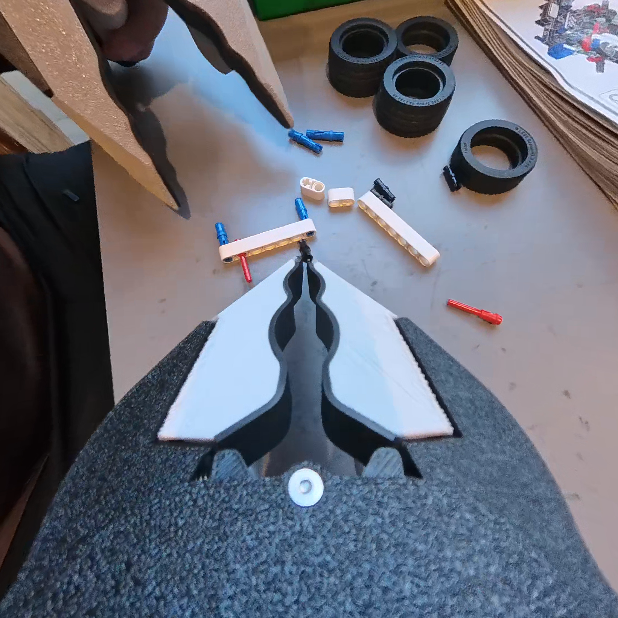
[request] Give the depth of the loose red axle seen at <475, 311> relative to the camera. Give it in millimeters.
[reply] Roughly 154 millimeters.
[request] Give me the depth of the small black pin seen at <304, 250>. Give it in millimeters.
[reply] Somewhere near 155 millimeters.
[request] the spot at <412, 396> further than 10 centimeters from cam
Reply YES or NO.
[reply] NO
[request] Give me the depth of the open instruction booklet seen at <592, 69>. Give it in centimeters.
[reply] 17.1 centimeters, roughly.
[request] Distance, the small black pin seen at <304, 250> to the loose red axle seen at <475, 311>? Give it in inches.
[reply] Somewhere around 3.6 inches.
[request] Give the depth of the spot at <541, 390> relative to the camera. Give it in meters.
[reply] 0.147 meters, roughly.
